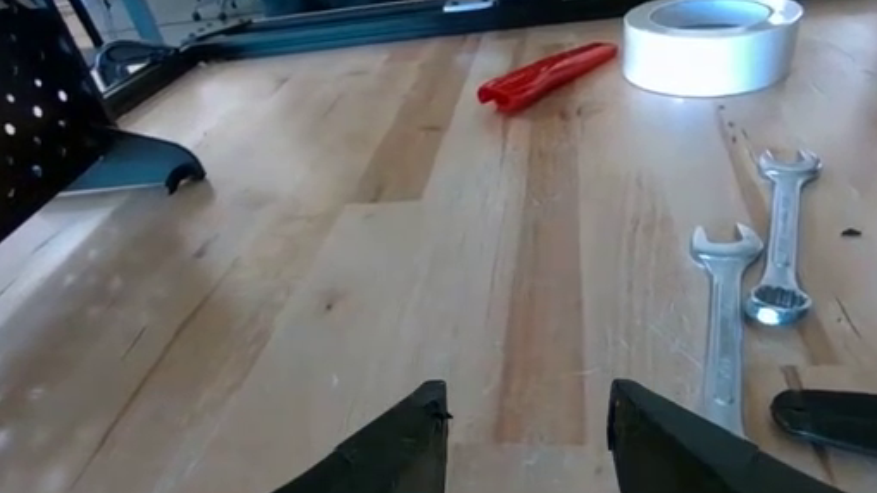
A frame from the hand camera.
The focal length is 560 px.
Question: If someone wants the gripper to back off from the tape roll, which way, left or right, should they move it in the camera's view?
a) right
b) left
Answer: b

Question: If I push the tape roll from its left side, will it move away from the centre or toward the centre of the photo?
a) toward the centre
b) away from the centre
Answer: b

